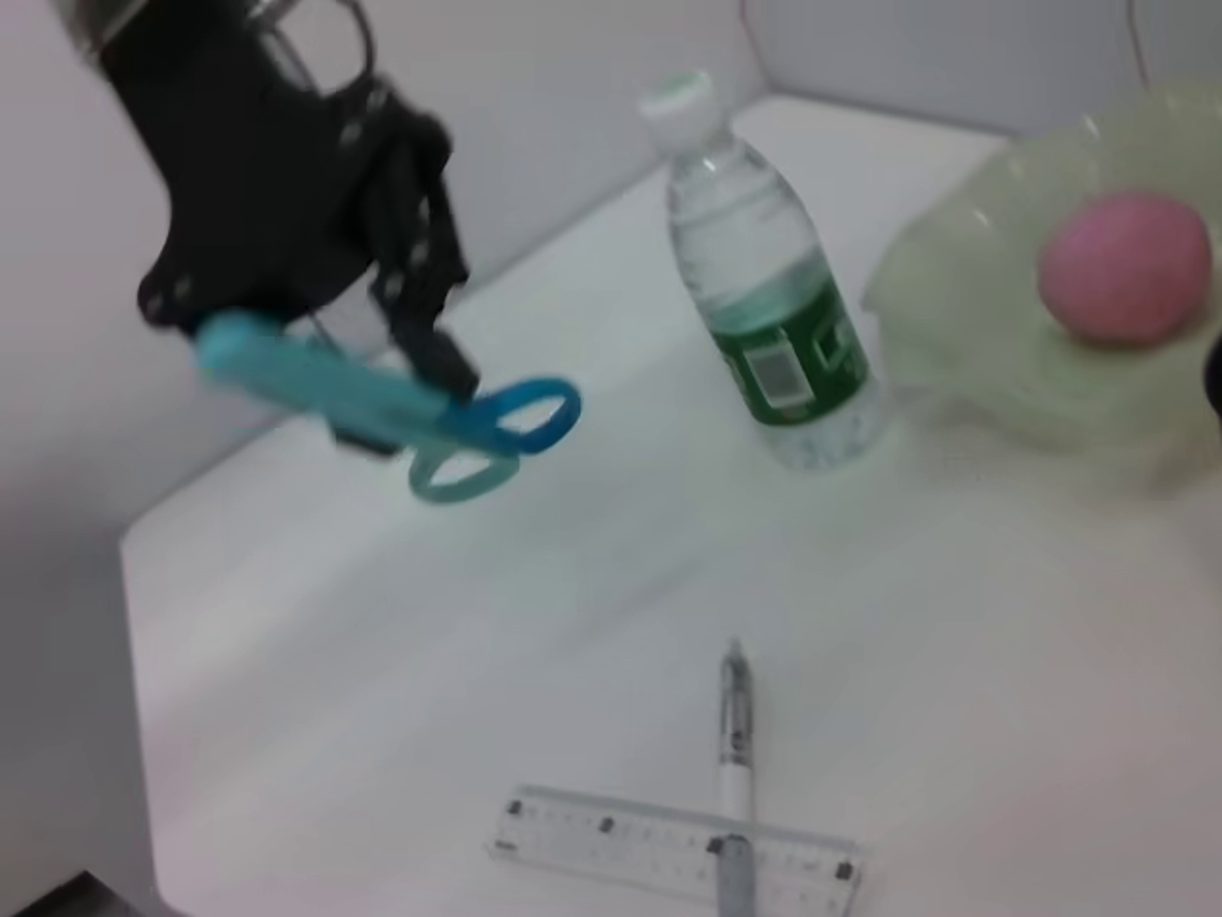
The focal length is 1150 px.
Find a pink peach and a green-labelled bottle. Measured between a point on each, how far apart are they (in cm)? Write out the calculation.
Pink peach: at (1125, 264), depth: about 46.9 cm
Green-labelled bottle: at (764, 308), depth: about 48.4 cm
Difference across the image: about 14.3 cm
Depth difference = 48.4 - 46.9 = 1.5 cm
Straight-line distance = sqrt(difference across the image^2 + depth difference^2) = sqrt(14.3^2 + 1.5^2) = 14.4 cm
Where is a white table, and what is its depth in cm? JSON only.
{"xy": [575, 633], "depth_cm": 52.2}
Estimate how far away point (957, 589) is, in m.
0.44
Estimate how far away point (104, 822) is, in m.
0.92
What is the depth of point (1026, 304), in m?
0.54
